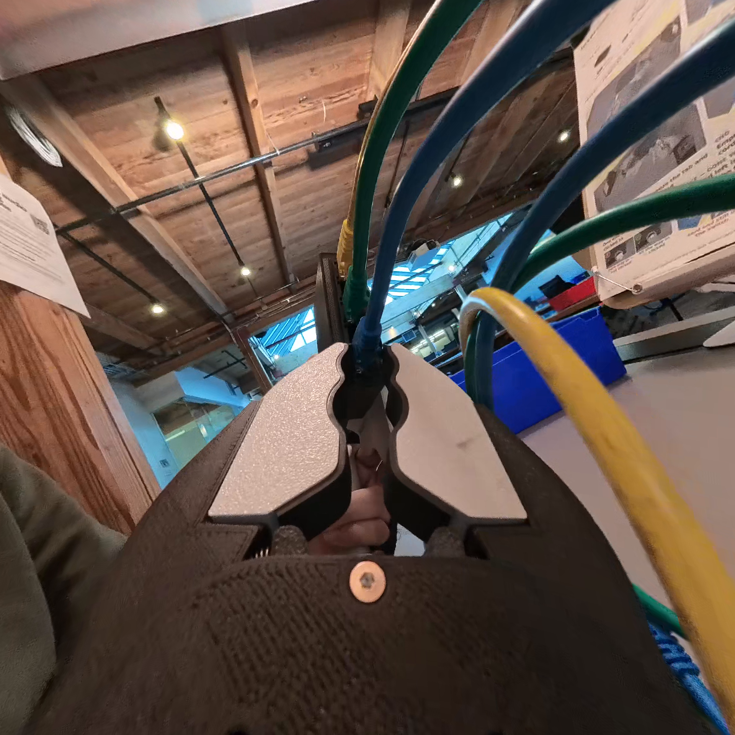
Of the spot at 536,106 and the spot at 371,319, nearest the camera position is the spot at 371,319.
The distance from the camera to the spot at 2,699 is 18.9 cm.
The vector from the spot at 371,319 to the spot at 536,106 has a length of 629.1 cm.
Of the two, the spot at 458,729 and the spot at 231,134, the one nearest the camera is the spot at 458,729.
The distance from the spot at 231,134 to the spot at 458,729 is 360.7 cm.
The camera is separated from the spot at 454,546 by 5.8 cm.
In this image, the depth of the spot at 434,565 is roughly 5.2 cm.
